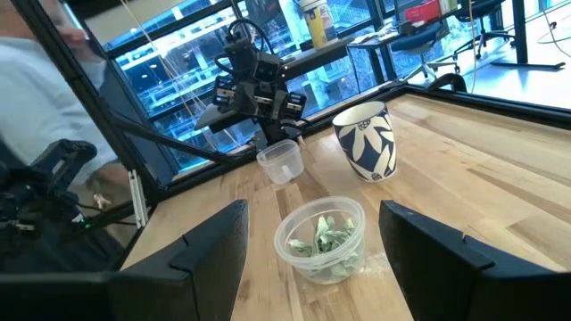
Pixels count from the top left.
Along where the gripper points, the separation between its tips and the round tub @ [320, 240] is 7.0 in.
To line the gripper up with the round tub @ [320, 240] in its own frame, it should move 1.0 in to the right and 5.6 in down.
